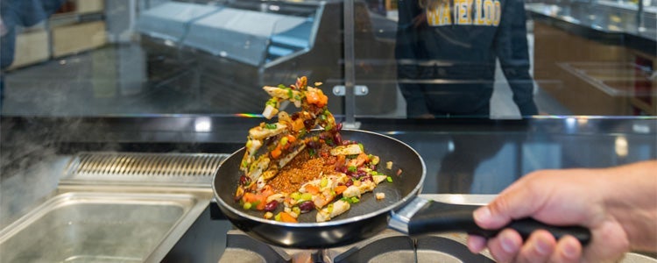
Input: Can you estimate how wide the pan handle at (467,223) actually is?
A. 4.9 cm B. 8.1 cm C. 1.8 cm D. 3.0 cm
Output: D. 3.0 cm
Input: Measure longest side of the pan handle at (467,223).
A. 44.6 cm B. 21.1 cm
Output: B. 21.1 cm
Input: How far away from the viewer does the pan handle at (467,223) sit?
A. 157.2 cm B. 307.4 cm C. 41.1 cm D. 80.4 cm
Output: D. 80.4 cm
